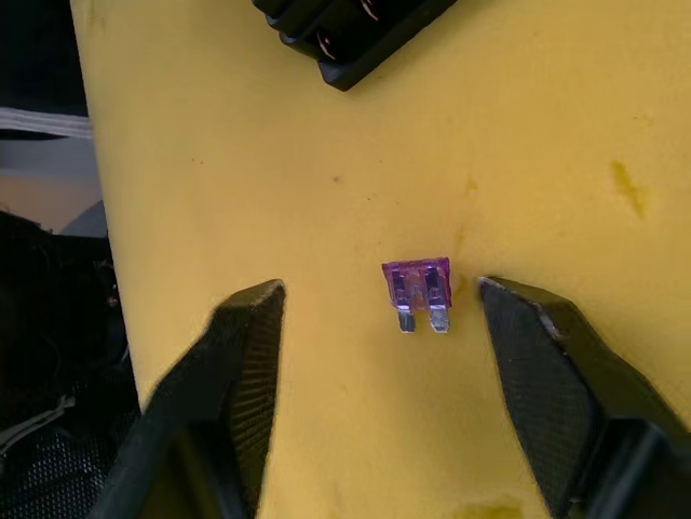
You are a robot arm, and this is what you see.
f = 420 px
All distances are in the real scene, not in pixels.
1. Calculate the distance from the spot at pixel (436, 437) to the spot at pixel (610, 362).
0.050 meters
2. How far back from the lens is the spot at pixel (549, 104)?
0.091 meters
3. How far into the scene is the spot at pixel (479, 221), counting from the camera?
0.100 meters
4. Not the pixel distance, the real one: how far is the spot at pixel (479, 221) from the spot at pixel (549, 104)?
0.029 meters
